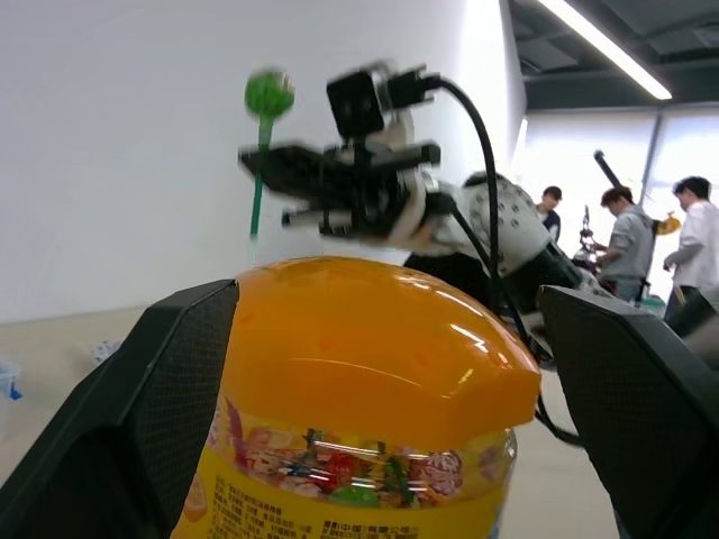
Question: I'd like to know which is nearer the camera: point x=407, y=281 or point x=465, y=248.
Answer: Closer: point x=407, y=281

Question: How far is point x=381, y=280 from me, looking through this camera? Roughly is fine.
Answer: I'd estimate 6 inches.

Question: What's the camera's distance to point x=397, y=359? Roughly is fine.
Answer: The camera is 5 inches from point x=397, y=359.

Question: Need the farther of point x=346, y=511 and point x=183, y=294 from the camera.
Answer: That would be point x=346, y=511.

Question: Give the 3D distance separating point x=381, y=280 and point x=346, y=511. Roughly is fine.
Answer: Close to 3 inches.

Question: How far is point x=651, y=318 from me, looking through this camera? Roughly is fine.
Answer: Around 3 inches.

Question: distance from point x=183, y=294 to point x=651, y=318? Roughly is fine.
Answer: 3 inches or so.

